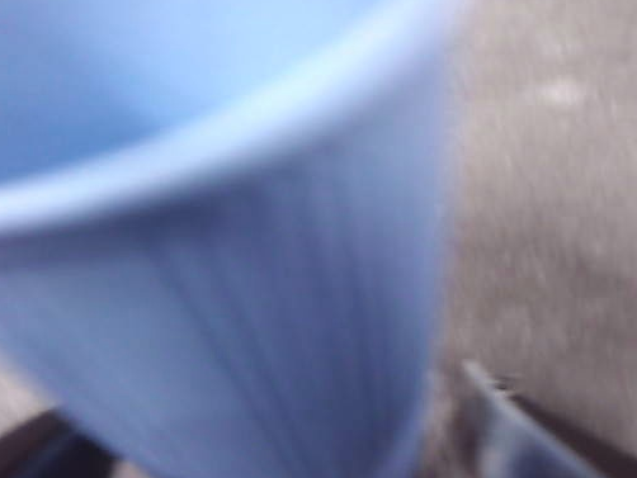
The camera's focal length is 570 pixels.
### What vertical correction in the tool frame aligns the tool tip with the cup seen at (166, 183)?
up: 6.0 cm

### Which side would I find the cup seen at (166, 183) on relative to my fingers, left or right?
left

